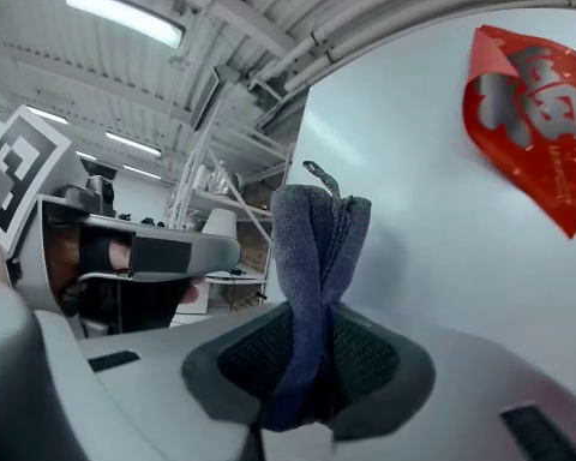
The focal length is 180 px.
Operator: depth of pixel column 259, row 318
A: 0.03m
B: 0.09m
C: 0.05m
D: 0.02m
Robot: B
Operator: depth of pixel column 403, row 144
A: 0.06m
B: 0.12m
Robot: B
Operator: depth of pixel column 345, row 225
A: 0.11m
B: 0.21m
Robot: A
Operator: depth of pixel column 316, row 298
A: 0.17m
B: 0.10m
Robot: B
Operator: depth of pixel column 346, row 120
A: 0.26m
B: 0.60m
C: 0.18m
D: 0.40m
Robot: C
